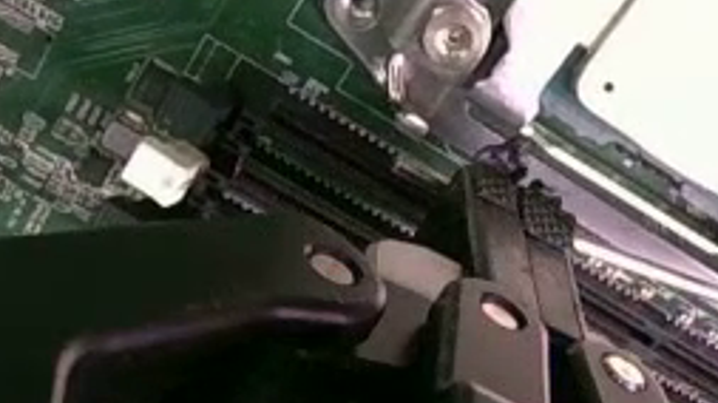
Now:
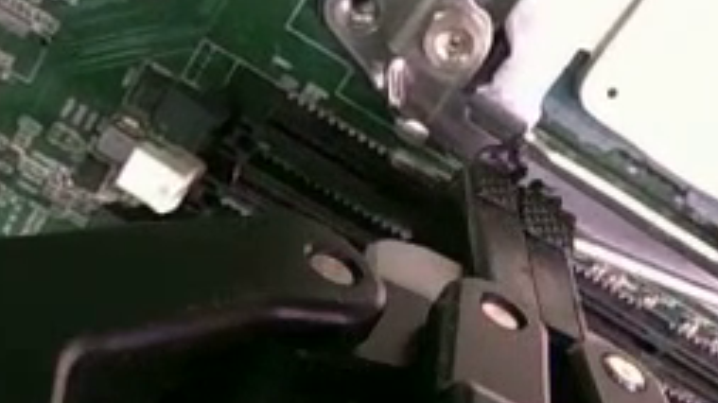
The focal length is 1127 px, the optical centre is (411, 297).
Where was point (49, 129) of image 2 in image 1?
[53, 124]
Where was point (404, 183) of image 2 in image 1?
[404, 176]
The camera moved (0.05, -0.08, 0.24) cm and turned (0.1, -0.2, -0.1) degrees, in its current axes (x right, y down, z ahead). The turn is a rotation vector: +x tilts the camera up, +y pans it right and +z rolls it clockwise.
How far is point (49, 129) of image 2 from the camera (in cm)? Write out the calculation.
Same point in image 1: (53, 124)
Lens distortion: small
Without the rotation = (53, 124) rotated by (-0.1, 0.2, 0.1) degrees = (58, 126)
Disparity in x = 58 - 49 = 9 px, too small to triangulate
Depth by eye ≈ 16.3 cm
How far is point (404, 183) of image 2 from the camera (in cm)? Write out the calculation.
Same point in image 1: (404, 176)
Lens distortion: small
Without the rotation = (404, 176) rotated by (-0.1, 0.2, 0.1) degrees = (408, 178)
Disparity in y = 178 - 183 = -5 px, too small to triangulate
Depth by eye ≈ 16.5 cm
